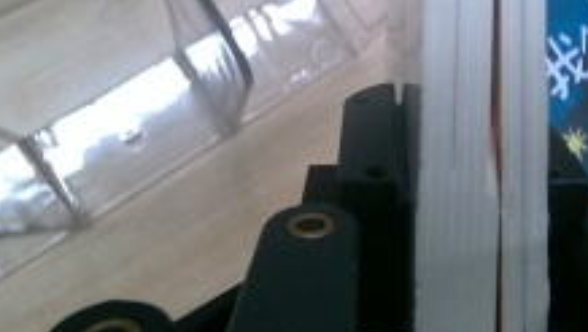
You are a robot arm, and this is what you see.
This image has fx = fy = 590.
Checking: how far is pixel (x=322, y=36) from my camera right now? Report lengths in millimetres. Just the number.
301
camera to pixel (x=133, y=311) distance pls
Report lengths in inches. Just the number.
2.7
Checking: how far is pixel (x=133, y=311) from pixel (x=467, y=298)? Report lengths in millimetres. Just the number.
38
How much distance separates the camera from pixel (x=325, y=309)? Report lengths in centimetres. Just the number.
6.2
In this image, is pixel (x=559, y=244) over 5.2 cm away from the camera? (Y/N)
Y
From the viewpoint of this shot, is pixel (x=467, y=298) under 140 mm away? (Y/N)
Y
